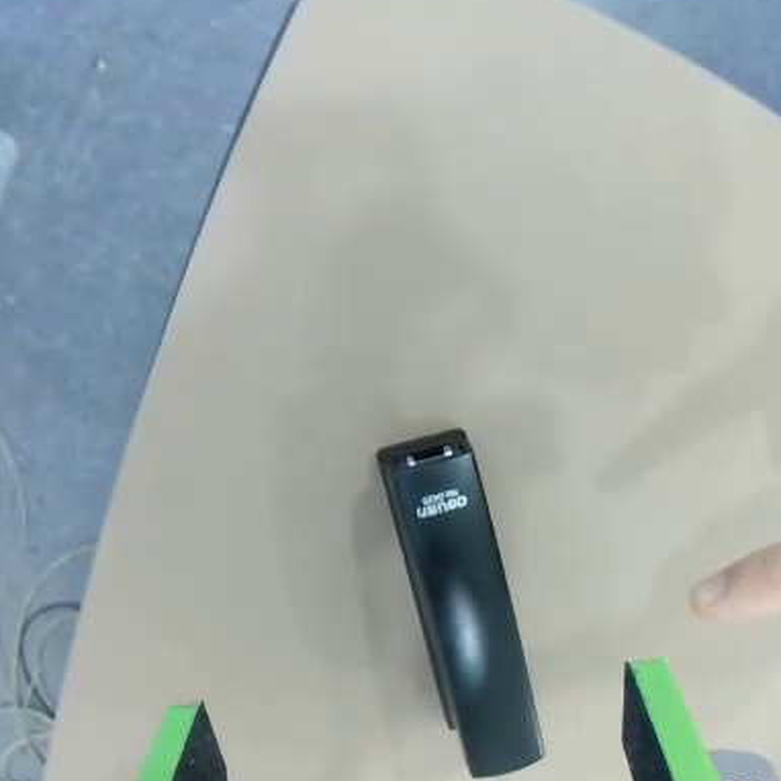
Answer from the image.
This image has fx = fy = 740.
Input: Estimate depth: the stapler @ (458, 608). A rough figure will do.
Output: 23 centimeters
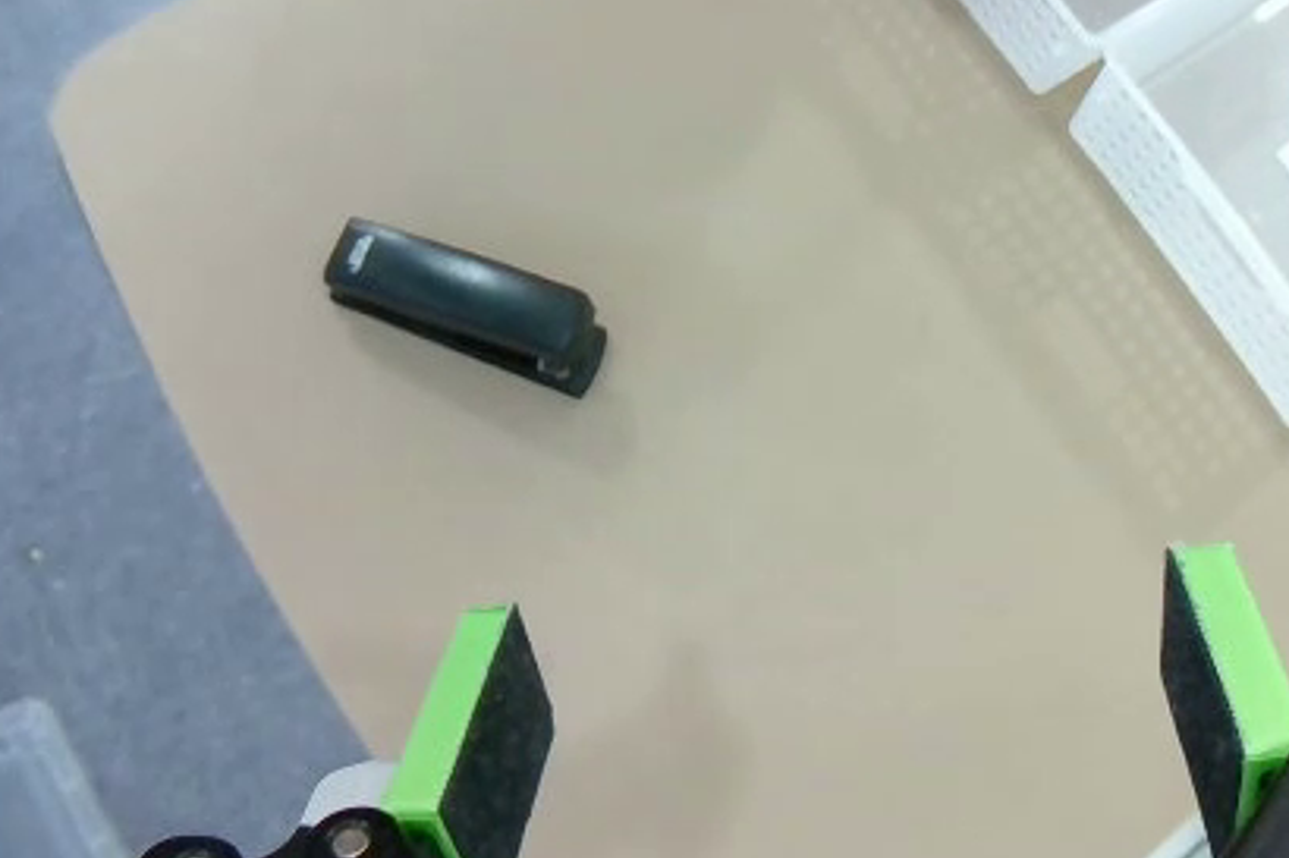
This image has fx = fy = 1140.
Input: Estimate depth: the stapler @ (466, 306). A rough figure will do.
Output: 43 centimeters
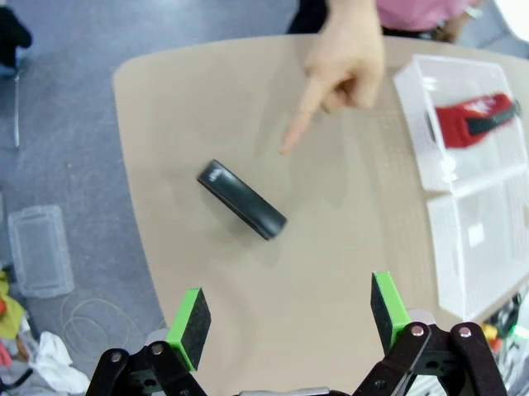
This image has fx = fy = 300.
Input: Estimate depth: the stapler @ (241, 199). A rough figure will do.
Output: 33 centimeters
